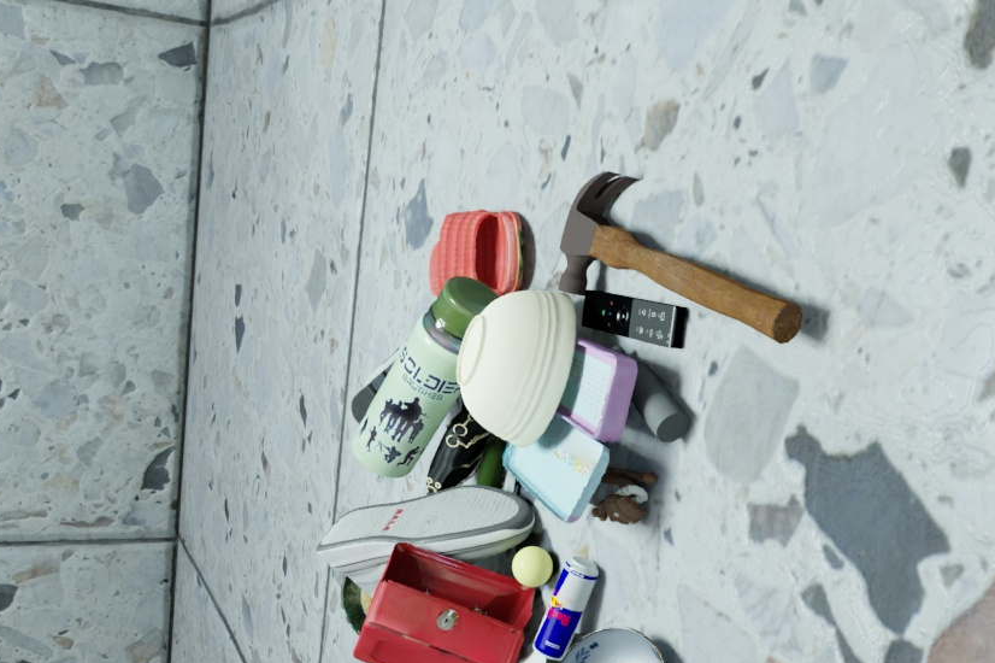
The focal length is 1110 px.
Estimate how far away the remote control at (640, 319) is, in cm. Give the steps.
Edge pixels: (579, 308), (685, 329)
Actual size parallel to the image plane ≈ 9.4 cm
Size in the image = √((685 − 579)² + (329 − 308)²) = 108 px
Depth = focal length × actual size / size in the image = 1110 × 9.4 / 108 = 96.6 cm
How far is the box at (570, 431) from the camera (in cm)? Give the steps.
Edge pixels: (627, 356), (535, 500)
Actual size parallel to the image plane ≈ 15.4 cm
Size in the image = √((627 − 535)² + (500 − 356)²) = 171 px
Depth = focal length × actual size / size in the image = 1110 × 15.4 / 171 = 100.0 cm
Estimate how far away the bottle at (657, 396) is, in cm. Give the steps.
Edge pixels: (635, 361), (688, 430)
Actual size parallel to the image plane ≈ 7.3 cm
Size in the image = √((688 − 635)² + (430 − 361)²) = 87 px
Depth = focal length × actual size / size in the image = 1110 × 7.3 / 87 = 93.1 cm
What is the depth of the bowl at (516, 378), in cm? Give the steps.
Edge pixels: (519, 291), (519, 446)
Actual size parallel to the image plane ≈ 14.4 cm
Size in the image = 446 − 291 = 155 px
Depth = focal length × actual size / size in the image = 1110 × 14.4 / 155 = 103.1 cm
